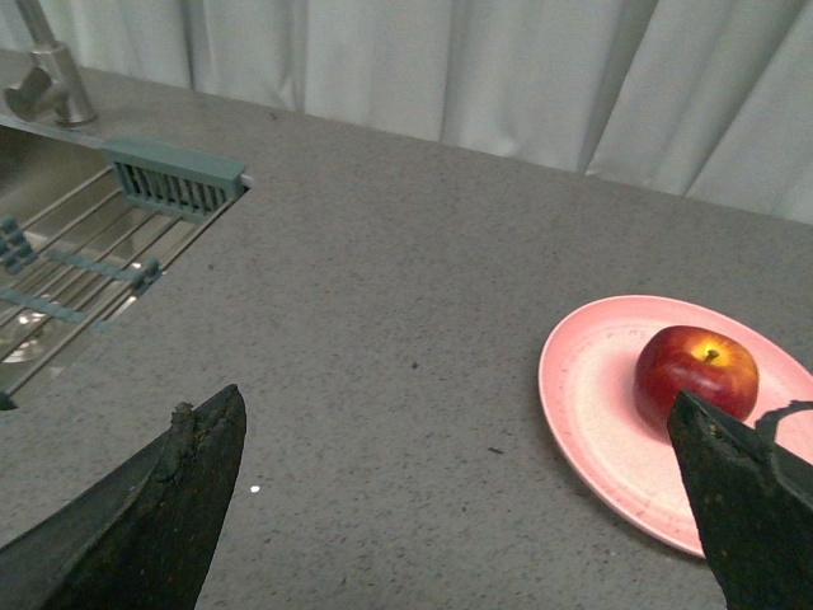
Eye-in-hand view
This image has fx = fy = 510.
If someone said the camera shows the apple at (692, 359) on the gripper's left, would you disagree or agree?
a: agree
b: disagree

b

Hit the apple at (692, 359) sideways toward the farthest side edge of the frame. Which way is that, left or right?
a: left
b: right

a

